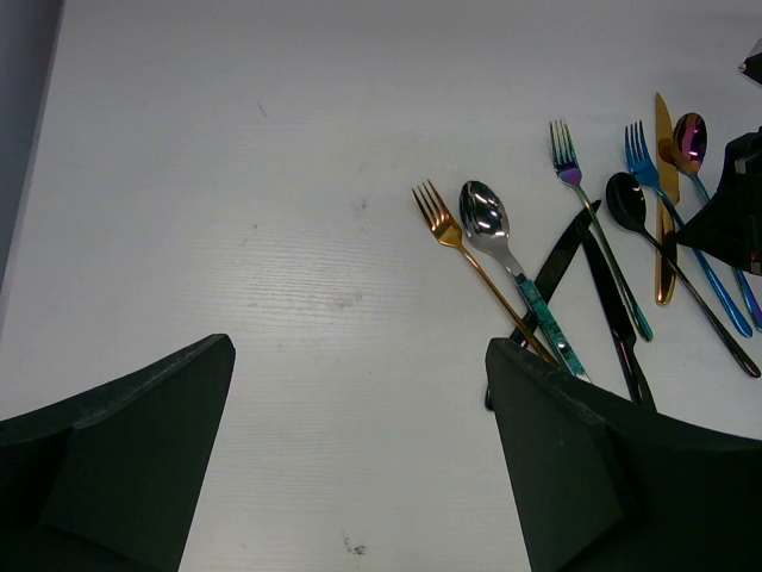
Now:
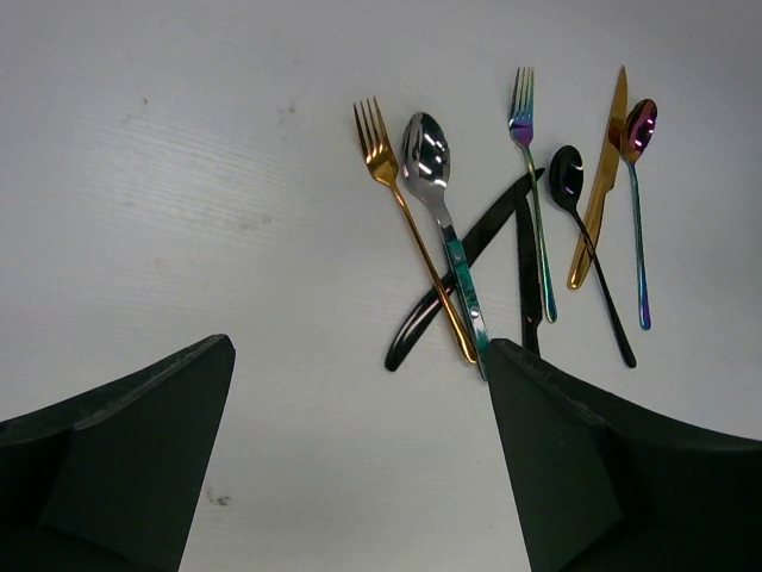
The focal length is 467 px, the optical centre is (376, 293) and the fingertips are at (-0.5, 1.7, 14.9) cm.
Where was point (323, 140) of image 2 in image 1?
[393, 222]
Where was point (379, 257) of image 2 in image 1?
[460, 310]
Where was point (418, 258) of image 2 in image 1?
[496, 304]
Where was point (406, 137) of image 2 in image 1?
[462, 203]
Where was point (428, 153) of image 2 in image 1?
[482, 210]
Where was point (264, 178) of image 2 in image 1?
[351, 263]
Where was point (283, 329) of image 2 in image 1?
[387, 387]
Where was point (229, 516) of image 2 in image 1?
[365, 564]
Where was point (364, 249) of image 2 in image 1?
[446, 305]
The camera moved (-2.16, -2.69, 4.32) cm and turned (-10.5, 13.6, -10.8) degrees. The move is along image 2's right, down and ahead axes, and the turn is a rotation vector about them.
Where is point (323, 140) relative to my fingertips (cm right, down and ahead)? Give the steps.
Same point in image 1: (393, 222)
Lens distortion: small
Without the rotation = (393, 222) rotated by (10.5, -13.6, 10.8) degrees = (302, 123)
Shift in x = 302 - 323 = -21 px
Pixels from centre = 302 - 376 = -74 px
Depth = (focal length * move right - pixels from centre * move ahead) / shift = (467 * (-2.16) - (-74) * 4.32) / (-21) = (-1008.72 - (-319.68)) / (-21) = -689.04 / (-21) = 32.8 cm
Right of the camera = (x - centre x) * depth / focal length = (323 - 376) * 32.8 / 467 = -3.7 cm
Down from the camera = (y - centre y) * depth / focal length = (140 - 293) * 32.8 / 467 = -10.7 cm
From the fingertips = (right, down, depth) - fingertips = (-3.7, -10.7, 32.8) - (-0.5, 1.7, 14.9) = (-3.2, -12.4, 17.9) cm
If I closed now, would that point be between the fingertips? no
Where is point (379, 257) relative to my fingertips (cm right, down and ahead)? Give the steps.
Same point in image 1: (460, 310)
Lens distortion: small
Without the rotation = (460, 310) rotated by (10.5, -13.6, 10.8) degrees = (352, 229)
Shift in y = 229 - 257 = -28 px
Pixels from centre = 229 - 293 = -64 px
Depth = (focal length * move down - pixels from centre * move ahead) / shift = (467 * (-2.69) - (-64) * 4.32) / (-28) = (-1256.23 - (-276.48)) / (-28) = -979.75 / (-28) = 35.0 cm
Right of the camera = (x - centre x) * depth / focal length = (379 - 376) * 35.0 / 467 = 0.2 cm
Down from the camera = (y - centre y) * depth / focal length = (257 - 293) * 35.0 / 467 = -2.7 cm
From the fingertips = (right, down, depth) - fingertips = (0.2, -2.7, 35.0) - (-0.5, 1.7, 14.9) = (0.7, -4.4, 20.1) cm
If I closed now, would that point be between the fingertips? no
